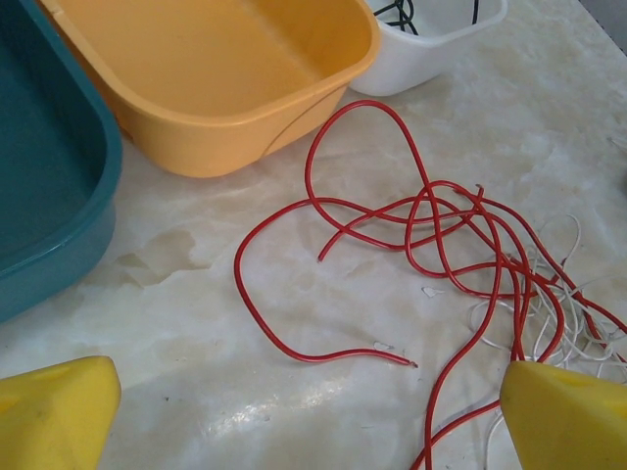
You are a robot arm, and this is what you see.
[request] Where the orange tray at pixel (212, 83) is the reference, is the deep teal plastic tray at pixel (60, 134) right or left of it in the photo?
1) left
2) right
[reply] 1)
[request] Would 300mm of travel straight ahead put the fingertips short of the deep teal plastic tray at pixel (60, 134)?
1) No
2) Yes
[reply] 1)
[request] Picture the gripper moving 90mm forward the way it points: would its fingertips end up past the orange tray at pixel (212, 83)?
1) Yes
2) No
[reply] 2)
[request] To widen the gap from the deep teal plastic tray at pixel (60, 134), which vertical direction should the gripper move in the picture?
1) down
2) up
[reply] 1)
